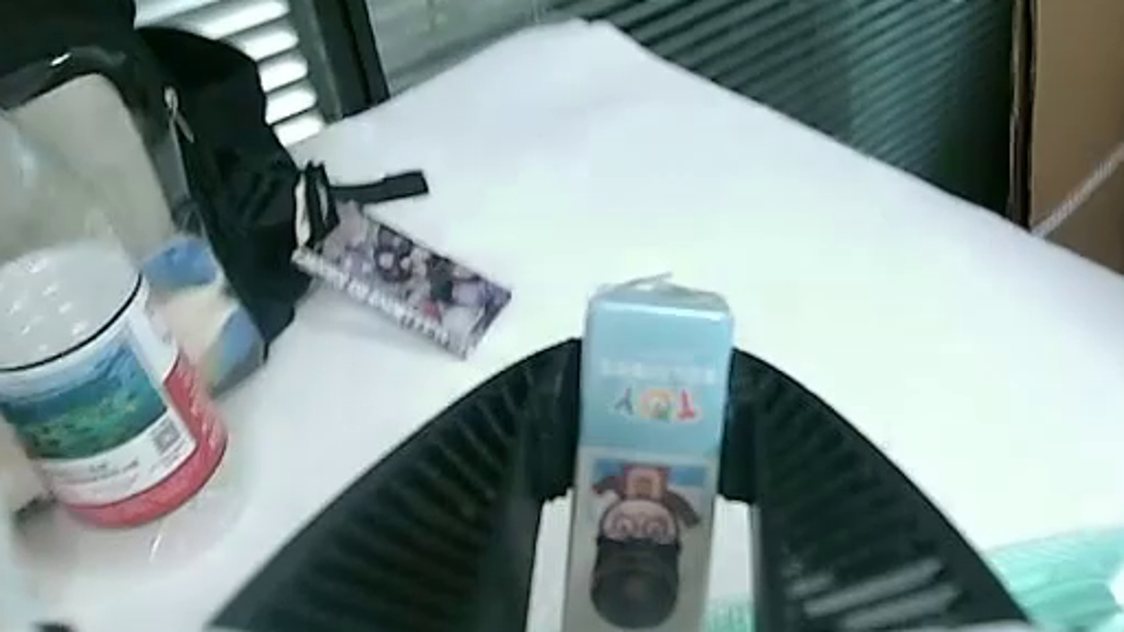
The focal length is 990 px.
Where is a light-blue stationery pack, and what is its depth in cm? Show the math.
Pixel: (657, 433)
Edges: (572, 504), (712, 515)
Span in pixels = √((712 − 572)² + (515 − 504)²) = 140 px
Real span ≈ 1.8 cm
Depth = focal length × real span / span in pixels = 990 × 1.8 / 140 = 12.7 cm
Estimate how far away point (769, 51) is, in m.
0.96
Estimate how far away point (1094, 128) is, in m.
1.19
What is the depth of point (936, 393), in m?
0.44
